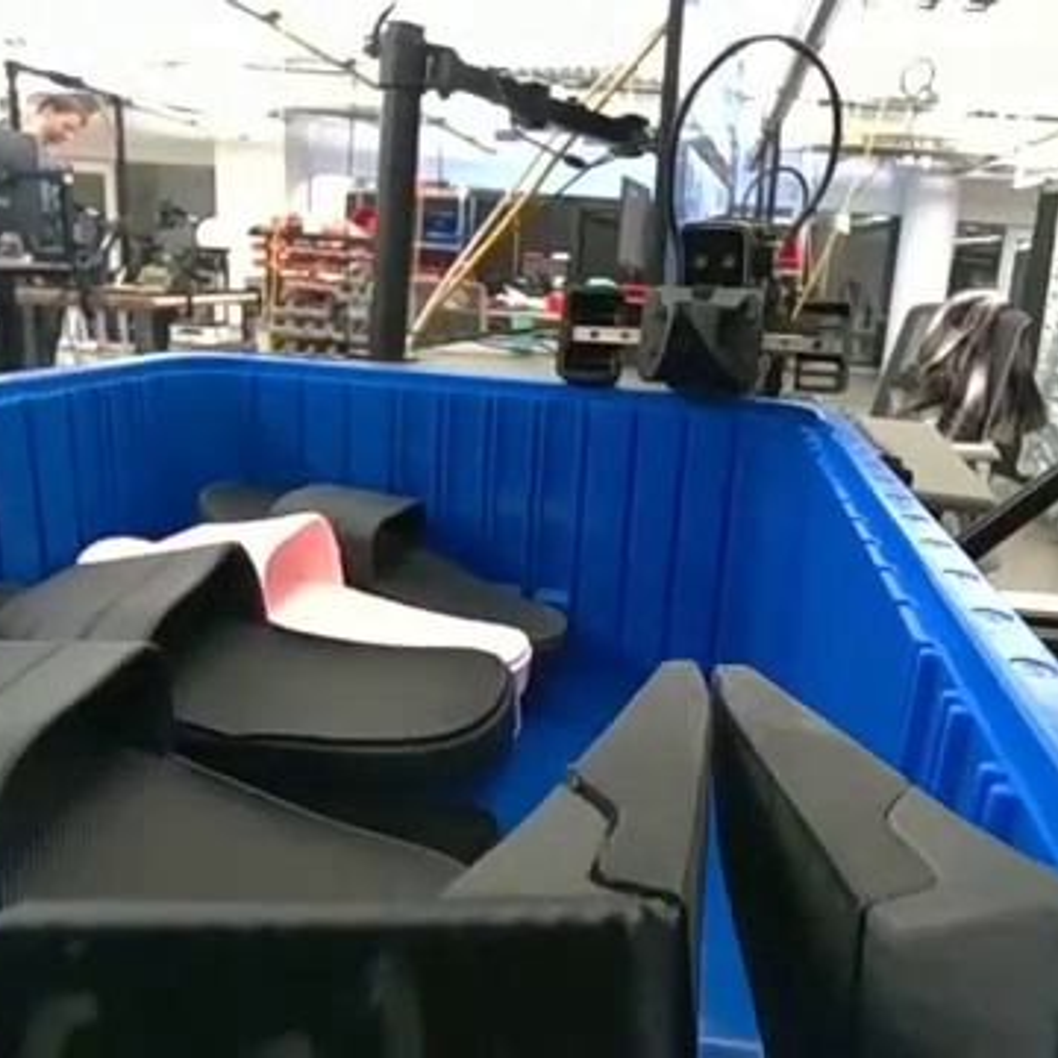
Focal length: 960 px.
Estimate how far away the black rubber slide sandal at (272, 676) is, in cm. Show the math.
Actual size: about 19.8 cm
Opposite edges: (43, 583), (489, 765)
Apparent size = sqrt((489 - 43)^2 + (765 - 583)^2) = 482 px
Depth = focal length * actual size / apparent size = 960 * 19.8 / 482 = 39.4 cm
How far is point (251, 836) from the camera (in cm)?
31.2
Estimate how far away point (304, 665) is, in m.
0.386
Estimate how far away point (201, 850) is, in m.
0.298
